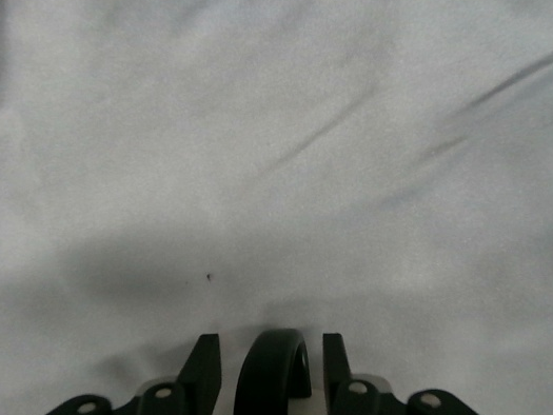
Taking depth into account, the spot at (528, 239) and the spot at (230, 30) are 6.3 inches apart.
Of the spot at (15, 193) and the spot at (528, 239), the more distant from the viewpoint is the spot at (15, 193).
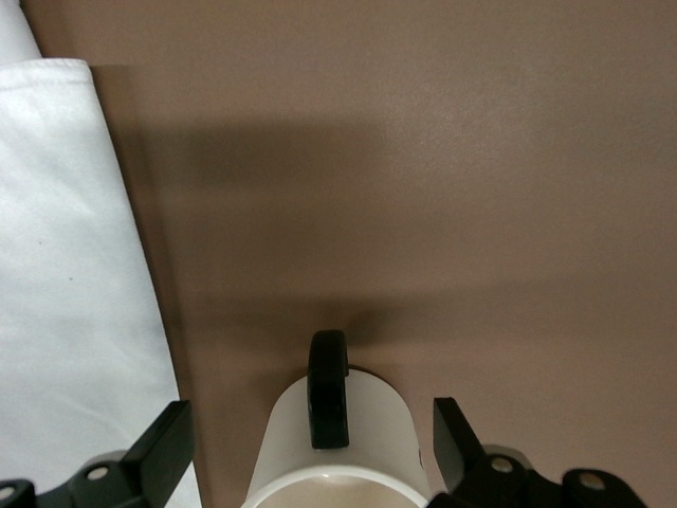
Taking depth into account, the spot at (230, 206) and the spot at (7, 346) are 6.4 inches apart.
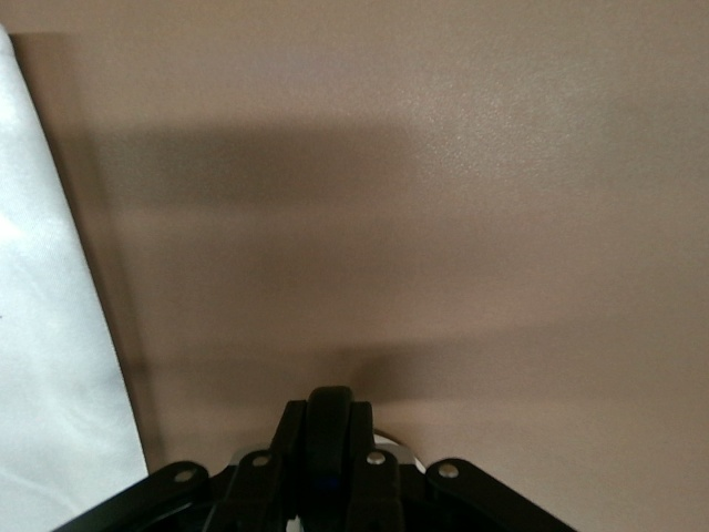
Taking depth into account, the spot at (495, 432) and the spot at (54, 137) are 8.8 inches apart.
